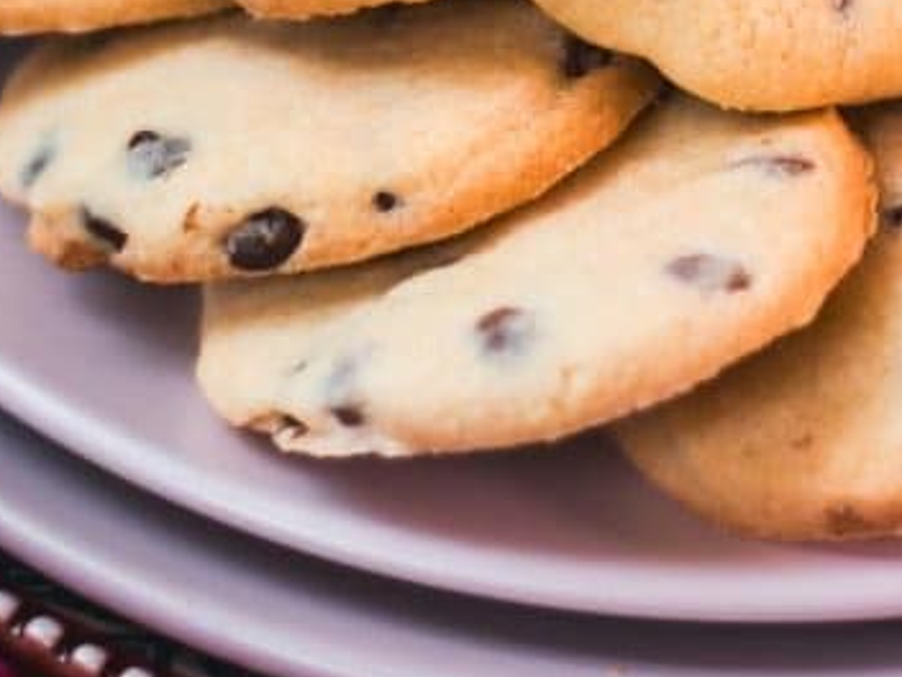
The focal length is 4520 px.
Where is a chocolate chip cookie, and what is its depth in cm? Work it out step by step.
Pixel: (554, 301)
Edges: (221, 411), (867, 188)
Size in the image = √((867 - 221)² + (411 - 188)²) = 683 px
Actual size ≈ 6.3 cm
Depth = focal length · actual size / size in the image = 4520 · 6.3 / 683 = 41.7 cm
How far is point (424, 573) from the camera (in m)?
0.419
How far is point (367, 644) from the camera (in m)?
0.423
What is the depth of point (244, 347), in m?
0.430
